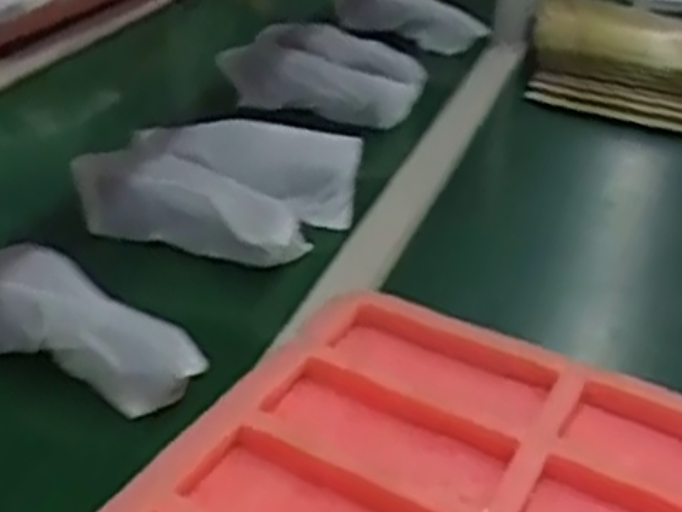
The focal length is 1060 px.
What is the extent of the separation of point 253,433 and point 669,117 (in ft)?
2.521

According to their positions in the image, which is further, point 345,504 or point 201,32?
point 201,32

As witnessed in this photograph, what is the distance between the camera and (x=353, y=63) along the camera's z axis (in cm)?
109.5

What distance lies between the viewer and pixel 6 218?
3.576 feet

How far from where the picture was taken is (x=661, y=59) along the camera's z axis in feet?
3.942

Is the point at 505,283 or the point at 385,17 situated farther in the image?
the point at 505,283

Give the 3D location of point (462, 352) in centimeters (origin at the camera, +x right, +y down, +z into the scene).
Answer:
(7.9, 6.3, 69.9)

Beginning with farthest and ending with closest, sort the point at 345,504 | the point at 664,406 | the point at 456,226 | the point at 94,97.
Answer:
1. the point at 456,226
2. the point at 94,97
3. the point at 664,406
4. the point at 345,504

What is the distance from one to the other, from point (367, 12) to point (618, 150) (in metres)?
0.358

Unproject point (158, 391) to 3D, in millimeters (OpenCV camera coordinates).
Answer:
(-109, 81, 633)

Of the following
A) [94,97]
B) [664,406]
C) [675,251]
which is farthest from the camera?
[94,97]

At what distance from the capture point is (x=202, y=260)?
801 millimetres

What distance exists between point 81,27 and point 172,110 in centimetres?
24.2

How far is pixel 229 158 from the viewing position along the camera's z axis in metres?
0.842

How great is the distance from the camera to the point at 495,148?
1244mm

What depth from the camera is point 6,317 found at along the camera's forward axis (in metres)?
0.643

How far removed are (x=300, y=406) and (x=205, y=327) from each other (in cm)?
22.5

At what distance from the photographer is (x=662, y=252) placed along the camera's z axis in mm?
973

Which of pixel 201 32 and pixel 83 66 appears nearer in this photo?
pixel 83 66

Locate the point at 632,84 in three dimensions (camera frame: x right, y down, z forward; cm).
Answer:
(32.1, -18.8, 118.1)

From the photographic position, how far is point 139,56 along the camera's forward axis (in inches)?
52.43

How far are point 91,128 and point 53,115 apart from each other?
0.096m

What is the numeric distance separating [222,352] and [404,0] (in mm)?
591
